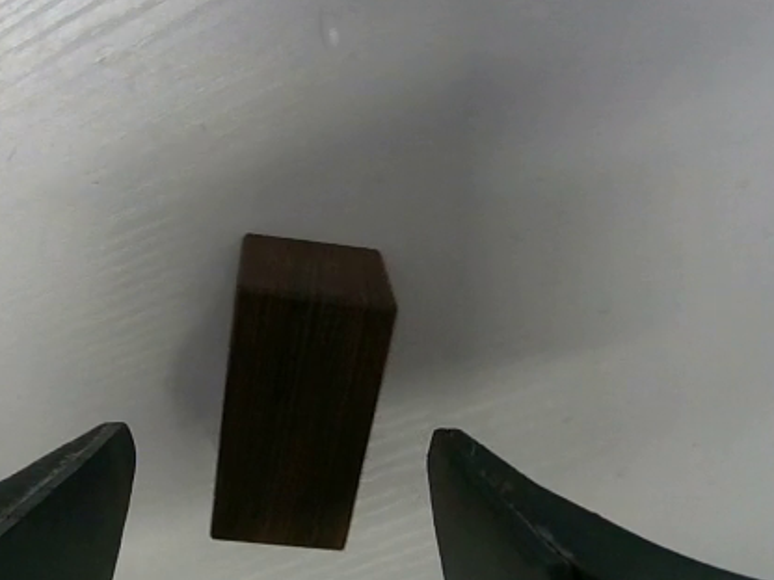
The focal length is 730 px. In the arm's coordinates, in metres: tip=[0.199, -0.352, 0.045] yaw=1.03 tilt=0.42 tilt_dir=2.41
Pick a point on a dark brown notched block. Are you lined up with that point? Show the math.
Dark brown notched block: pixel (317, 309)
Spot straight below the gripper: (280, 441)
Offset right in the image ~ 0.006 m
Offset up in the image ~ 0.033 m
Image right, in the arm's axes = (cos(yaw), sin(yaw)) = (cos(1.03), sin(1.03)) = (0.515, 0.857)
Image up, in the arm's axes = (-sin(yaw), cos(yaw)) = (-0.857, 0.515)
Move = offset right * image right + offset up * image up = 0.006 * (0.515, 0.857) + 0.033 * (-0.857, 0.515) = (-0.025, 0.022) m
Target = tip + move = (0.199, -0.352) + (-0.025, 0.022) = (0.174, -0.330) m
Distance to move = sqrt((-0.025)**2 + 0.022**2) = 0.033 m
Lined up (within 0.02 m)? 0.033 >= 0.02, so no
